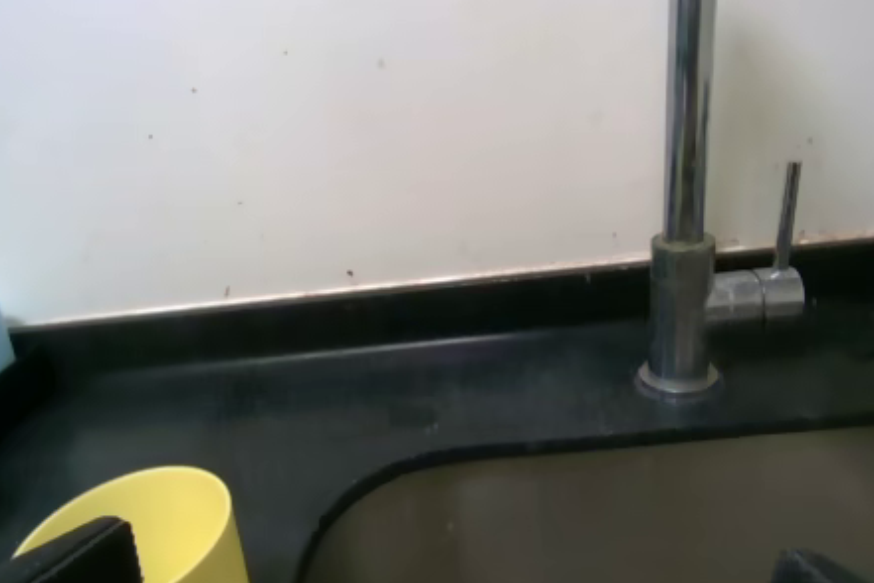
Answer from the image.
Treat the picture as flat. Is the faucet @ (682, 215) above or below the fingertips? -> Above
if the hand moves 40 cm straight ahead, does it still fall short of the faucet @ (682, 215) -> No
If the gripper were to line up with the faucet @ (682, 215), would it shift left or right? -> Right
